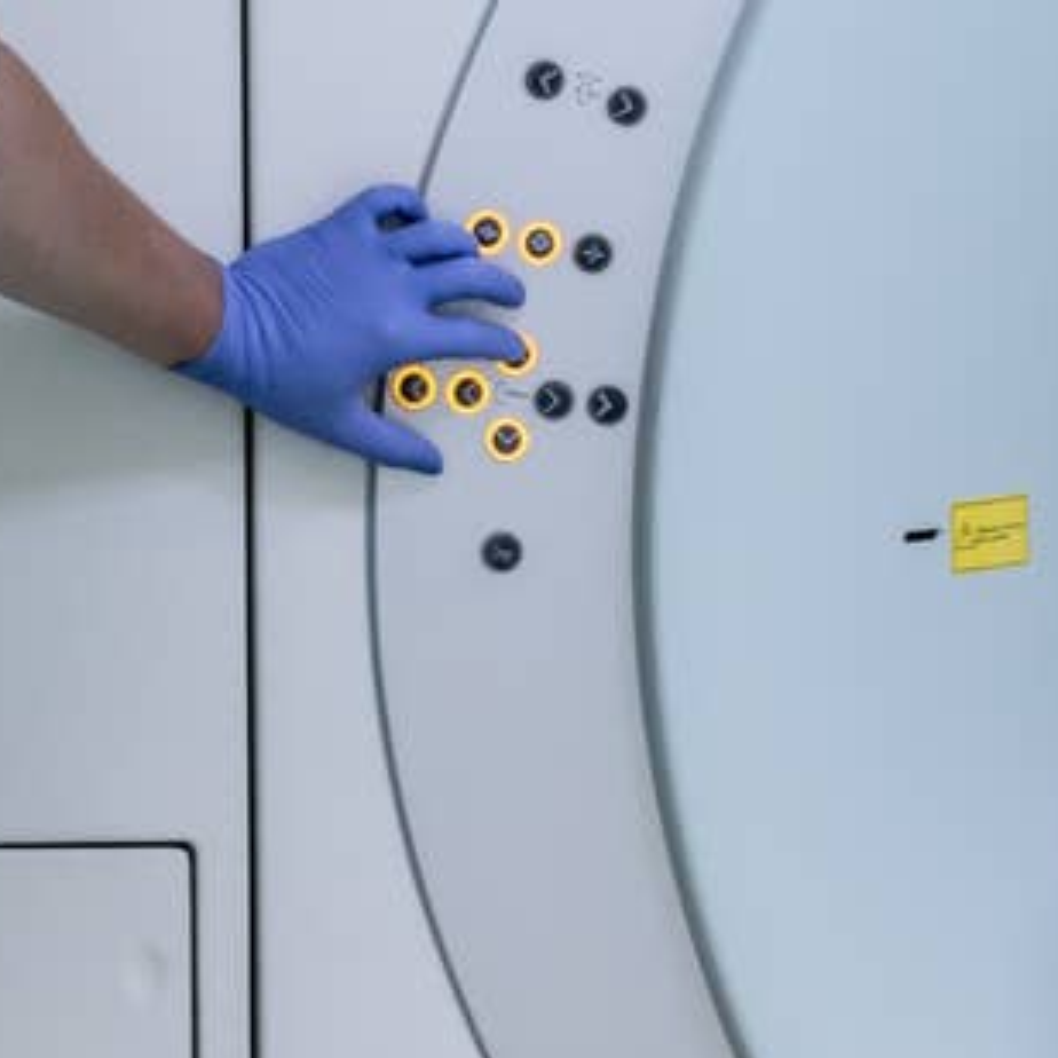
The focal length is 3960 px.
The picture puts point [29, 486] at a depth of 7.6 feet.
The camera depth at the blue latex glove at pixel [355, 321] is 7.3 feet.
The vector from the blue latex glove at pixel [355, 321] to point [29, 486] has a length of 0.8 feet.
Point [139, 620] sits 7.6 feet from the camera.
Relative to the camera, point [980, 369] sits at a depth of 7.6 feet.
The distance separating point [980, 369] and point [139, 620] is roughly 1.7 feet.
